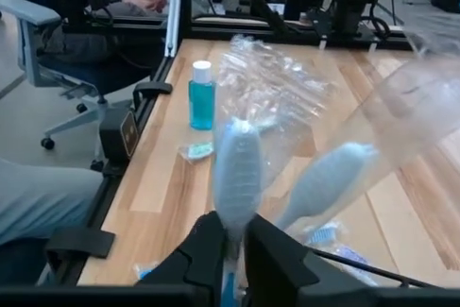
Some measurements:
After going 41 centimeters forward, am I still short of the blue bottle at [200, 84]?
No
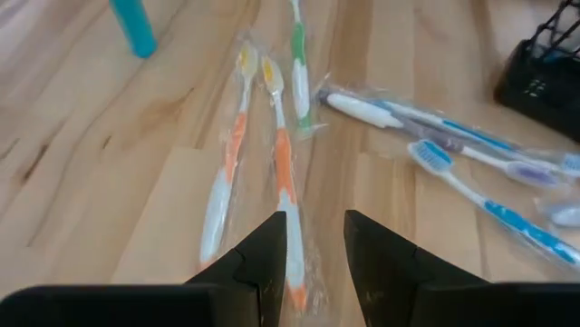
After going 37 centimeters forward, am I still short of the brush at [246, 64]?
No
